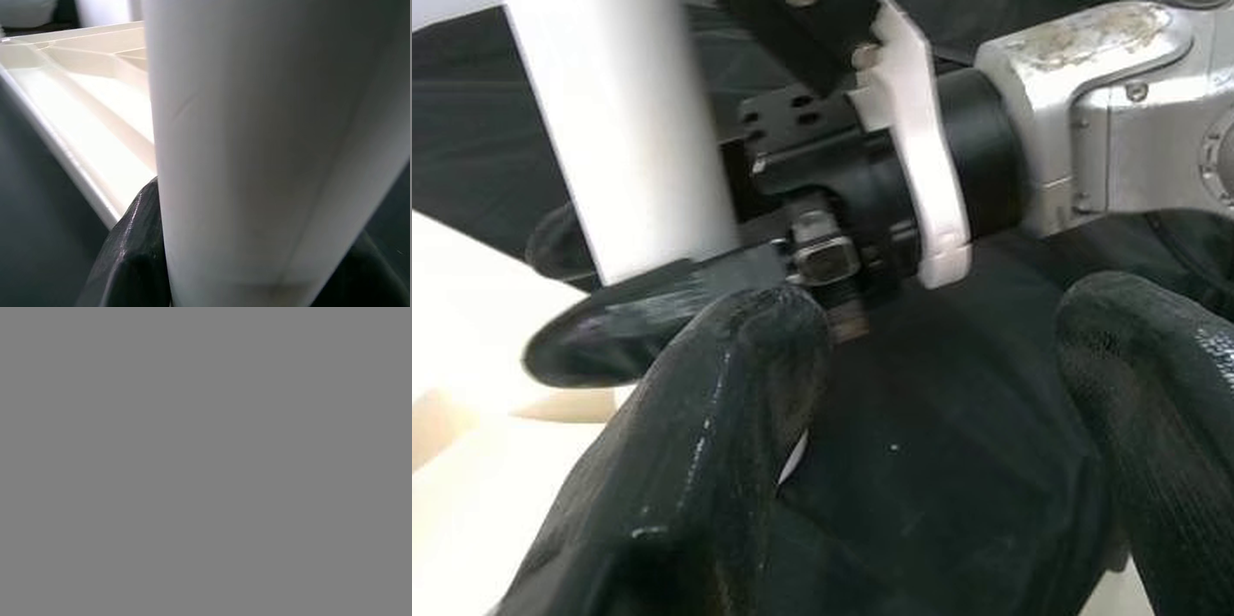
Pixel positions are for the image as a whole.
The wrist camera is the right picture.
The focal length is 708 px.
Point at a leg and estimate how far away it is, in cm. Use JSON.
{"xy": [593, 39], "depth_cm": 15.7}
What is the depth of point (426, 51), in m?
0.48
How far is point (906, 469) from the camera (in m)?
0.21
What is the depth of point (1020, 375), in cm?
22.5
